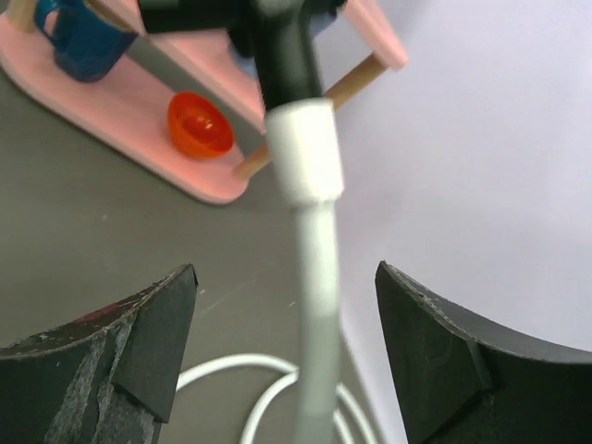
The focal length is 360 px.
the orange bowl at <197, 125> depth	57.4 centimetres
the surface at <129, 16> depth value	37.0 centimetres
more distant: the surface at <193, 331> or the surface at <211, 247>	The surface at <211, 247>
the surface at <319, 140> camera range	10.6 centimetres
